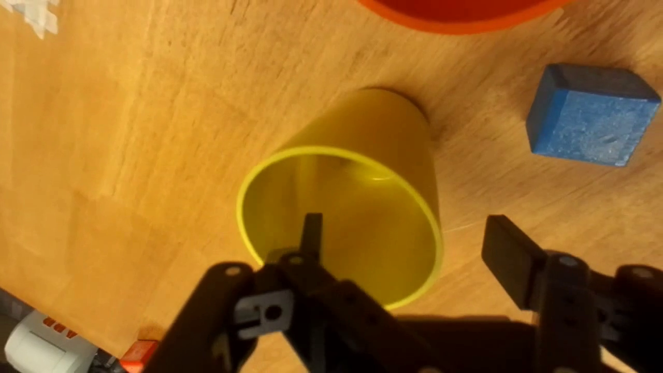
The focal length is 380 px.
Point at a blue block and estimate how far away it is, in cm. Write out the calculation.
Position in the image: (595, 124)
Endpoints: (585, 162), (600, 67)
Apparent size = √((600 − 585)² + (162 − 67)²) = 96 px
Physical size ≈ 3.8 cm
Depth = focal length × physical size ÷ apparent size = 380 × 3.8 ÷ 96 = 15.0 cm
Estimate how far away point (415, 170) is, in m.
0.126
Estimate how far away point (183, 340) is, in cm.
8.6
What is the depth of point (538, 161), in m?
0.185
